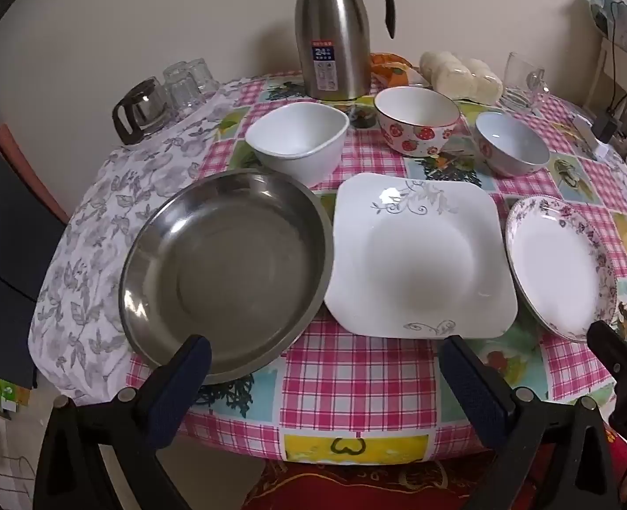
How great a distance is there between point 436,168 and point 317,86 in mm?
257

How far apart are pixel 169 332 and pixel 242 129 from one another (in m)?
0.329

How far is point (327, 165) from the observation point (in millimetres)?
291

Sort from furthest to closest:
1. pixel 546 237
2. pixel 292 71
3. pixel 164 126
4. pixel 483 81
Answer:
pixel 292 71
pixel 164 126
pixel 483 81
pixel 546 237

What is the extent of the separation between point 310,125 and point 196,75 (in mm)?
363

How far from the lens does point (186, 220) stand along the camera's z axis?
0.305 meters

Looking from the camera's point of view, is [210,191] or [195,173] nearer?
[210,191]

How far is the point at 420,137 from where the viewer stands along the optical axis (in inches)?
10.82

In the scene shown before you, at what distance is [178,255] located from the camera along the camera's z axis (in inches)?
11.36

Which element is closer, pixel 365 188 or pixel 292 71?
pixel 365 188

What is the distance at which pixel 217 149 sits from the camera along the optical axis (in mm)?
385

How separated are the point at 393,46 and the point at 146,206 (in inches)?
23.82

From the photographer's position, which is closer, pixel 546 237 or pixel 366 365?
pixel 366 365

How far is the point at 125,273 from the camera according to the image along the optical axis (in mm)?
249

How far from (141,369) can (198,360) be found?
20.1 cm

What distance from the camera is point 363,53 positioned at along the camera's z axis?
0.358m

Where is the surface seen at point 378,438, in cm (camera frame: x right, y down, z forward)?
(4.8, 14.0, 16.8)

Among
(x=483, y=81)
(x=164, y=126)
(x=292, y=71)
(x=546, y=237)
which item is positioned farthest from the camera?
(x=292, y=71)

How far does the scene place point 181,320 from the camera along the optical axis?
24.7 cm

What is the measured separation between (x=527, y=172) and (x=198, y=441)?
45.8 cm

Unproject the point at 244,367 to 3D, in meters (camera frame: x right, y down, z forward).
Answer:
(-0.052, 0.083, 0.184)

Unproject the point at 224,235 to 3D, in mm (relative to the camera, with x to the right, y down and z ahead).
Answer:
(-101, -22, 293)

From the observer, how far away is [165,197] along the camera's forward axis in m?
0.350
